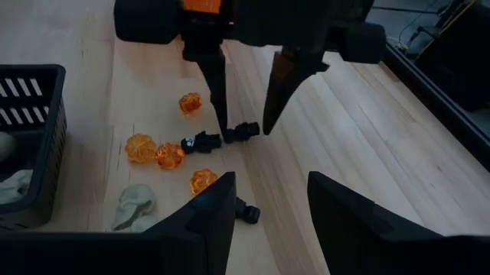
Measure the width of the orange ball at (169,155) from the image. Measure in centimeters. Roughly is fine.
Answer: Somewhere near 2 cm.
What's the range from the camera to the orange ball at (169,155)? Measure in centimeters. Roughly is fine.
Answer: 20 cm from the camera.
